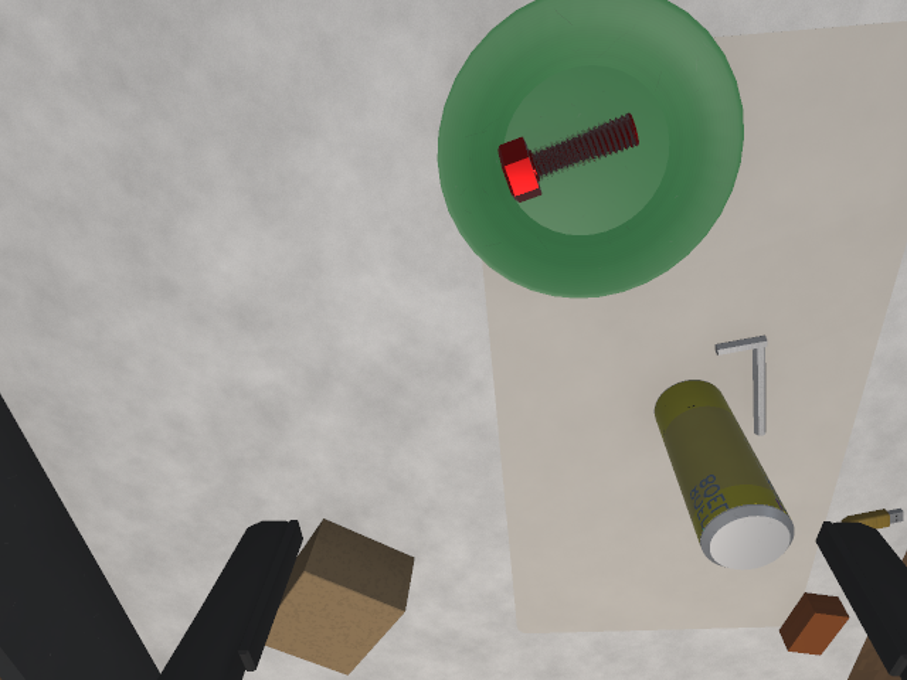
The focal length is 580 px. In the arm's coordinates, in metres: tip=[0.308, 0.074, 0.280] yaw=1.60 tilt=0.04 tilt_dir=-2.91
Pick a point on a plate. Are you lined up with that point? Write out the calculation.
Plate: pixel (576, 89)
Spot straight below the gripper: (523, 155)
Offset right in the image ≈ 0.031 m
Offset up in the image ≈ 0.030 m
Image right, in the arm's axes = (cos(yaw), sin(yaw)) = (cos(1.60), sin(1.60)) = (-0.029, 1.000)
Image up, in the arm's axes = (-sin(yaw), cos(yaw)) = (-1.000, -0.029)
Move = offset right · image right + offset up · image up = 0.031 · (-0.029, 1.000) + 0.030 · (-1.000, -0.029) = (-0.031, 0.030) m
Goal = tip + move = (0.308, 0.074) + (-0.031, 0.030) = (0.277, 0.104) m
Distance to move = √((-0.031)² + 0.030²) = 0.043 m
Lined up (within 0.02 m)? 0.043 ≥ 0.02, so no
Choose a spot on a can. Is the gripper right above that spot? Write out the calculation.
Can: pixel (722, 478)
Spot straight below the gripper: (523, 155)
Offset right in the image ≈ 0.119 m
Offset up in the image ≈ -0.174 m
Image right, in the arm's axes = (cos(yaw), sin(yaw)) = (cos(1.60), sin(1.60)) = (-0.029, 1.000)
Image up, in the arm's axes = (-sin(yaw), cos(yaw)) = (-1.000, -0.029)
Move = offset right · image right + offset up · image up = 0.119 · (-0.029, 1.000) + (-0.174) · (-1.000, -0.029) = (0.171, 0.124) m
Goal = tip + move = (0.308, 0.074) + (0.171, 0.124) = (0.479, 0.198) m
Distance to move = √(0.171² + 0.124²) = 0.211 m
Lined up (within 0.02 m)? 0.211 ≥ 0.02, so no
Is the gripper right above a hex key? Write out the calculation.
Hex key: pixel (757, 374)
Spot straight below the gripper: (523, 155)
Offset right in the image ≈ 0.174 m
Offset up in the image ≈ -0.164 m
Image right, in the arm's axes = (cos(yaw), sin(yaw)) = (cos(1.60), sin(1.60)) = (-0.029, 1.000)
Image up, in the arm's axes = (-sin(yaw), cos(yaw)) = (-1.000, -0.029)
Move = offset right · image right + offset up · image up = 0.174 · (-0.029, 1.000) + (-0.164) · (-1.000, -0.029) = (0.159, 0.179) m
Goal = tip + move = (0.308, 0.074) + (0.159, 0.179) = (0.467, 0.253) m
Distance to move = √(0.159² + 0.179²) = 0.239 m
Lined up (within 0.02 m)? 0.239 ≥ 0.02, so no
